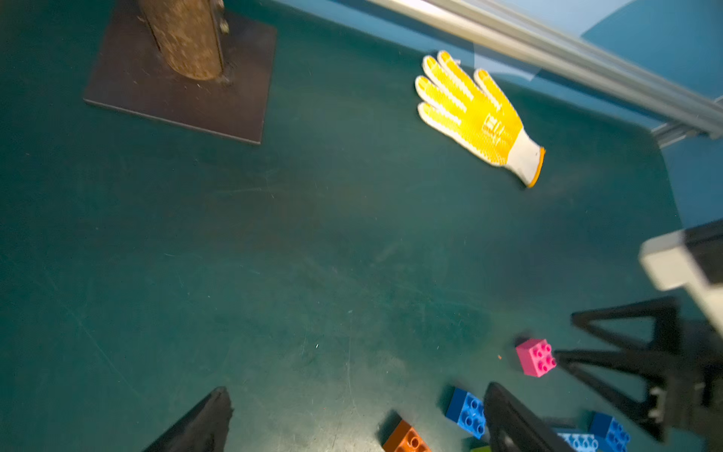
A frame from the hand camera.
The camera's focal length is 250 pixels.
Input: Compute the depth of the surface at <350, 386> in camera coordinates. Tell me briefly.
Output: Close to 24 cm.
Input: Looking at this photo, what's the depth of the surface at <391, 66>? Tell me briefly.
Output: Depth: 34 cm.
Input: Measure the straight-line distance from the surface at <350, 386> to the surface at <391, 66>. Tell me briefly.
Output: The distance is about 37 cm.
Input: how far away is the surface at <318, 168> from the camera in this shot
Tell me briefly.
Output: That's 28 cm.
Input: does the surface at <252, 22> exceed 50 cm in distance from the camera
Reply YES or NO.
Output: NO.
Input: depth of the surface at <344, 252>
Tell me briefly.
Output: Close to 27 cm.
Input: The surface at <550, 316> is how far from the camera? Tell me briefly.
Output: Estimated at 34 cm.
